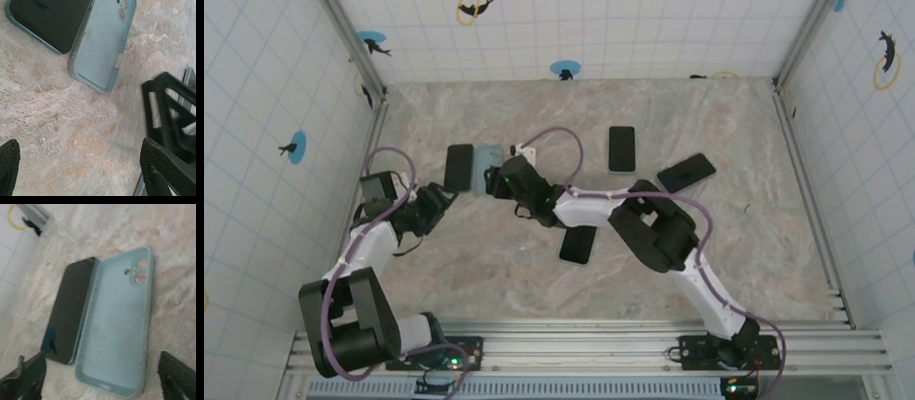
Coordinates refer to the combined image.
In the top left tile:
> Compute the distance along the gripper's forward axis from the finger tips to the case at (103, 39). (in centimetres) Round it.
roughly 16 centimetres
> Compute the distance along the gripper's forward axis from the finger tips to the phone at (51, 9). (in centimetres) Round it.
roughly 11 centimetres
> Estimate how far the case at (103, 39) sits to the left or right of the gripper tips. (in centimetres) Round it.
3 centimetres to the right
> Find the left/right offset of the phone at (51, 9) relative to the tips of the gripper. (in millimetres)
25 millimetres to the left
